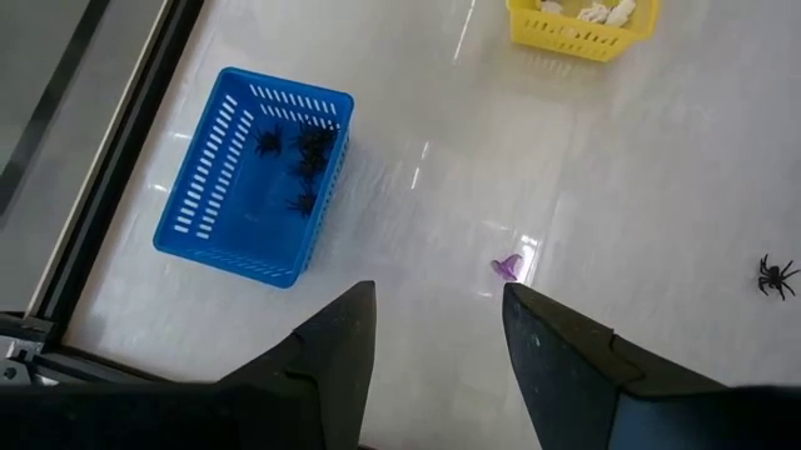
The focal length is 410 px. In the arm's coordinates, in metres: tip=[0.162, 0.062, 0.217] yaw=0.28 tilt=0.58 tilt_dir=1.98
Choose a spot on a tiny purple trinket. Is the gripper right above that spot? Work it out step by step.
Tiny purple trinket: pixel (502, 266)
Spot straight below the gripper: (440, 315)
Gap right in the picture ≈ 0.051 m
Gap up in the picture ≈ 0.039 m
Picture right, in the arm's axes = (cos(yaw), sin(yaw)) = (cos(0.28), sin(0.28)) = (0.961, 0.276)
Picture up, in the arm's axes = (-sin(yaw), cos(yaw)) = (-0.276, 0.961)
Move = gap right × picture right + gap up × picture up = 0.051 × (0.961, 0.276) + 0.039 × (-0.276, 0.961) = (0.038, 0.052) m
Goal = tip + move = (0.162, 0.062) + (0.038, 0.052) = (0.200, 0.114) m
Distance to move = √(0.038² + 0.052²) = 0.064 m
Lined up (within 0.02 m)? 0.064 ≥ 0.02, so no
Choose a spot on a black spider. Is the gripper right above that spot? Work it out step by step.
Black spider: pixel (774, 276)
Spot straight below the gripper: (440, 315)
Gap right in the picture ≈ 0.262 m
Gap up in the picture ≈ 0.029 m
Picture right, in the arm's axes = (cos(yaw), sin(yaw)) = (cos(0.28), sin(0.28)) = (0.961, 0.276)
Picture up, in the arm's axes = (-sin(yaw), cos(yaw)) = (-0.276, 0.961)
Move = gap right × picture right + gap up × picture up = 0.262 × (0.961, 0.276) + 0.029 × (-0.276, 0.961) = (0.244, 0.100) m
Goal = tip + move = (0.162, 0.062) + (0.244, 0.100) = (0.406, 0.162) m
Distance to move = √(0.244² + 0.100²) = 0.264 m
Lined up (within 0.02 m)? 0.264 ≥ 0.02, so no
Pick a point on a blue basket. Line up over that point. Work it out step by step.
Blue basket: pixel (232, 226)
Spot straight below the gripper: (440, 315)
Gap right in the picture ≈ -0.178 m
Gap up in the picture ≈ 0.074 m
Picture right, in the arm's axes = (cos(yaw), sin(yaw)) = (cos(0.28), sin(0.28)) = (0.961, 0.276)
Picture up, in the arm's axes = (-sin(yaw), cos(yaw)) = (-0.276, 0.961)
Move = gap right × picture right + gap up × picture up = -0.178 × (0.961, 0.276) + 0.074 × (-0.276, 0.961) = (-0.191, 0.022) m
Goal = tip + move = (0.162, 0.062) + (-0.191, 0.022) = (-0.029, 0.084) m
Distance to move = √((-0.191)² + 0.022²) = 0.192 m
Lined up before the move (within 0.02 m)? 0.192 ≥ 0.02, so no
